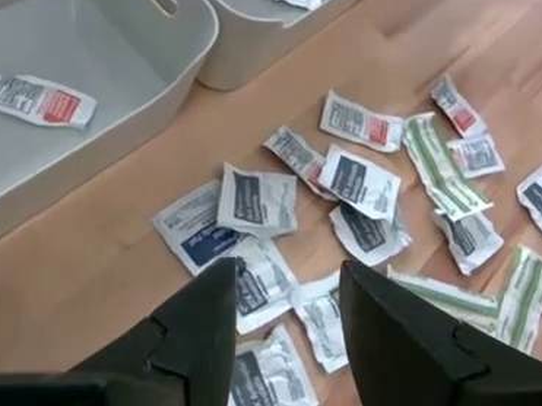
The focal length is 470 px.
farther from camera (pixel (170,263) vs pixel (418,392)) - pixel (170,263)
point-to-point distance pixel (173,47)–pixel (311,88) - 11.4 centimeters
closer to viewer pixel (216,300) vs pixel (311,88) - pixel (216,300)
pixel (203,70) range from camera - 30.3 centimeters
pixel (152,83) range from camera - 30.5 centimeters
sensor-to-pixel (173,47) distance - 28.0 centimeters
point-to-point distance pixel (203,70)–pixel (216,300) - 24.6 centimeters
